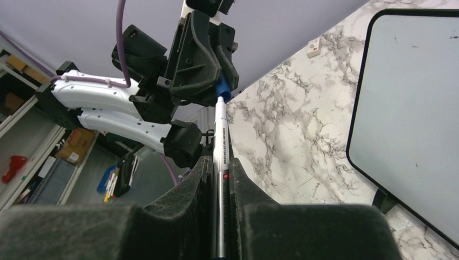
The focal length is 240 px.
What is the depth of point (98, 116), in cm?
48.9
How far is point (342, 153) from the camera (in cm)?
39.6
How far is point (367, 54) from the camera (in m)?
0.279
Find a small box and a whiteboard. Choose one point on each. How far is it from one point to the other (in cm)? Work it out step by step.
Small box: at (72, 151), depth ≈ 207.9 cm
Whiteboard: at (402, 151), depth ≈ 26.3 cm
Difference in the image plane ≈ 162.1 cm
Depth difference = 207.9 − 26.3 = 181.6 cm
Total distance = √(difference in the image plane² + depth difference²) = √(162.1² + 181.6²) = 243.4 cm
